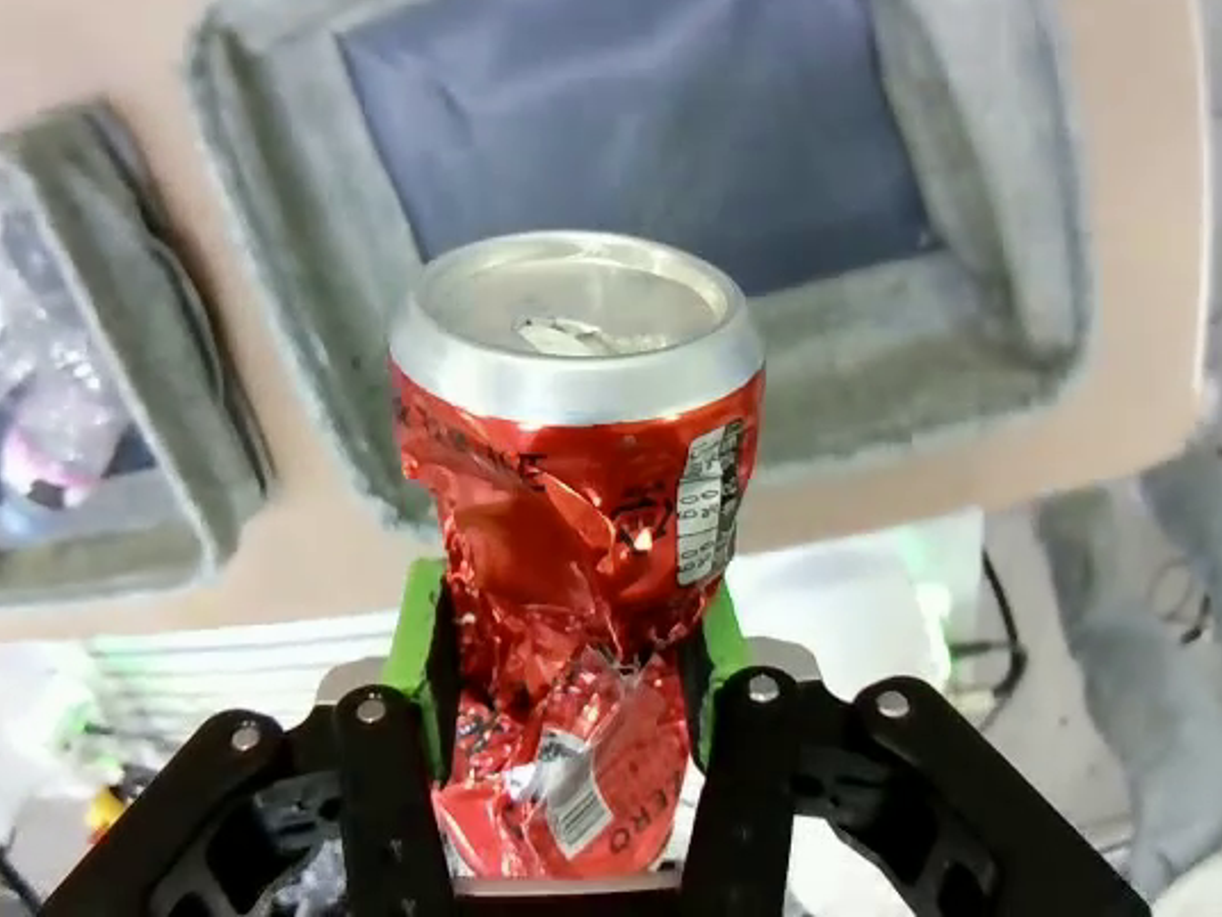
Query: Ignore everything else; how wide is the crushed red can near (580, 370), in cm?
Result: around 5 centimetres
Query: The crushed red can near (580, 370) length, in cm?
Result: around 7 centimetres
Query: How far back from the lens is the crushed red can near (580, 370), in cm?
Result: around 10 centimetres
